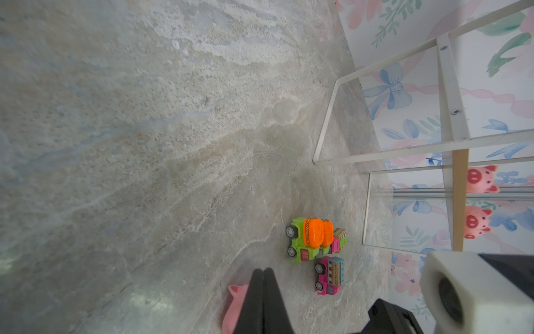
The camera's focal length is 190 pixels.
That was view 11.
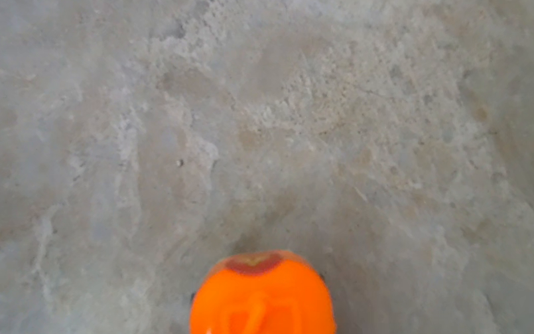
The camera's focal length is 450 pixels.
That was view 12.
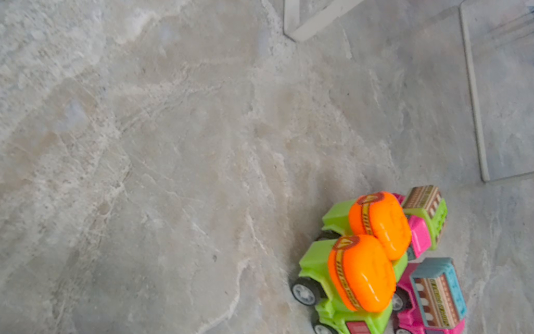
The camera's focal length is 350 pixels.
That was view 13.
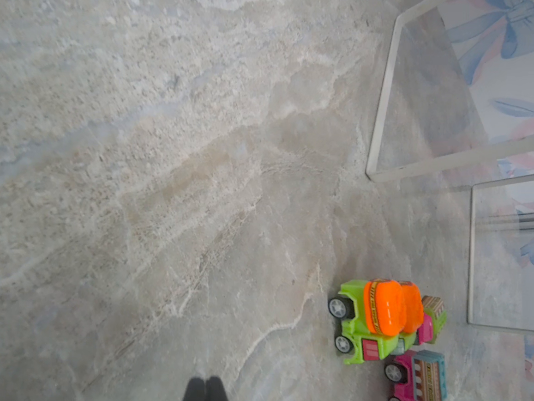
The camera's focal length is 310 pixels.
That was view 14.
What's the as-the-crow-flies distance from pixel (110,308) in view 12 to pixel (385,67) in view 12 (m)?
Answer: 0.087 m.
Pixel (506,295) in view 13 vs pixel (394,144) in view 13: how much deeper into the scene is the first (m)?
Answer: 0.095 m.
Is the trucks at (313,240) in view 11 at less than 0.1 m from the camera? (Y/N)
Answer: N.
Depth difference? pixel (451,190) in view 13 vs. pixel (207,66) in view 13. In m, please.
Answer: 0.184 m.
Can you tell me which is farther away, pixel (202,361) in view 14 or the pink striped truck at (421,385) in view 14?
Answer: The pink striped truck at (421,385) in view 14.
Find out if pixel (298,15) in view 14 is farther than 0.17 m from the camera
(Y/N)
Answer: Y.
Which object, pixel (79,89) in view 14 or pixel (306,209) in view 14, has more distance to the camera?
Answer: Pixel (306,209) in view 14.
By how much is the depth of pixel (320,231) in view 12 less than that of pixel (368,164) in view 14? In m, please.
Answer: 0.167 m.
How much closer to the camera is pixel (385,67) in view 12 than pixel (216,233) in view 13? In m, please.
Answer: 0.037 m.
